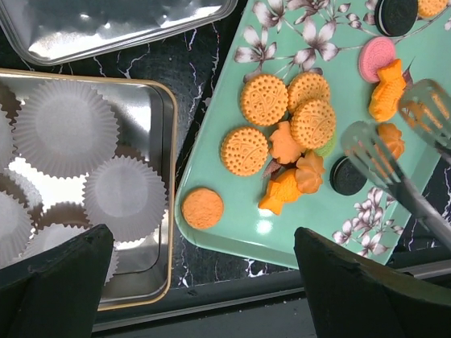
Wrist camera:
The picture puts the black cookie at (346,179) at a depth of 35.2 cm.
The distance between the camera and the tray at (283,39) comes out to 29.5 cm.
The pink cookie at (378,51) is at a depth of 32.3 cm.
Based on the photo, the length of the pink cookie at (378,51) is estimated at 4.8 cm.
